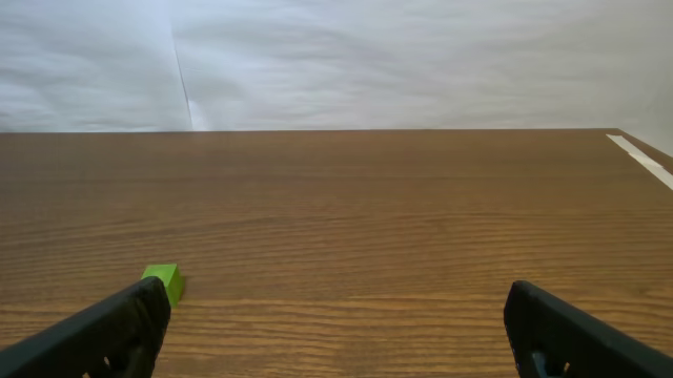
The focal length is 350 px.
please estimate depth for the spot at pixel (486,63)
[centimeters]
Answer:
Looking through the camera, the spot at pixel (486,63) is about 57.2 cm away.
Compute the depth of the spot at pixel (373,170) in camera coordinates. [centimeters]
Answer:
In this image, the depth of the spot at pixel (373,170) is roughly 50.8 cm.
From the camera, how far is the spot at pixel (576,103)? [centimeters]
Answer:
The camera sees the spot at pixel (576,103) at a depth of 61.8 cm.
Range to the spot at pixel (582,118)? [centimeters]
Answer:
The distance between the lens and the spot at pixel (582,118) is 63.4 cm.
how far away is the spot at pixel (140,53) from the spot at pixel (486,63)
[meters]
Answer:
The straight-line distance between the spot at pixel (486,63) and the spot at pixel (140,53) is 0.564 m.
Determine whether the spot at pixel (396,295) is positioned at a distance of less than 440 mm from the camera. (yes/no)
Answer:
yes
